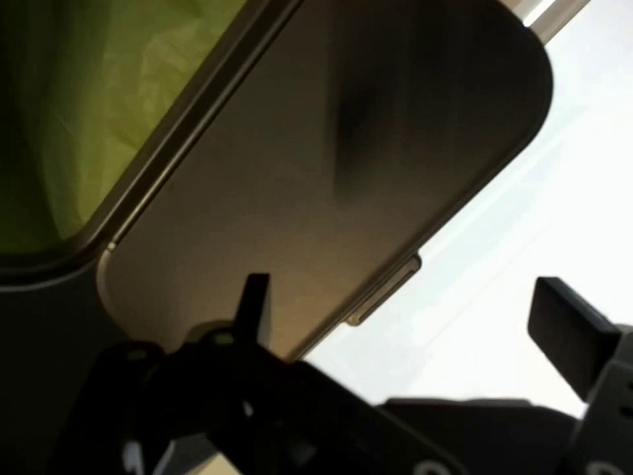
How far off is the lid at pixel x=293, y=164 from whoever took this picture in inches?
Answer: 7.8 inches
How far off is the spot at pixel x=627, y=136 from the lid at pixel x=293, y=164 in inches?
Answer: 26.4 inches
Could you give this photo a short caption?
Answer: A robot gripper hovers near a dark, round-cornered panel beside an opening lined with crinkled material.
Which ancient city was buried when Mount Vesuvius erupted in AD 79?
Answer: The Roman city of Pompeii was buried by the eruption.
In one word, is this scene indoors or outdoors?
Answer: Indoors
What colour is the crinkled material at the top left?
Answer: Yellowish green
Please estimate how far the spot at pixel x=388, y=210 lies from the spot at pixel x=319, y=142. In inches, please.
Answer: 1.5 inches
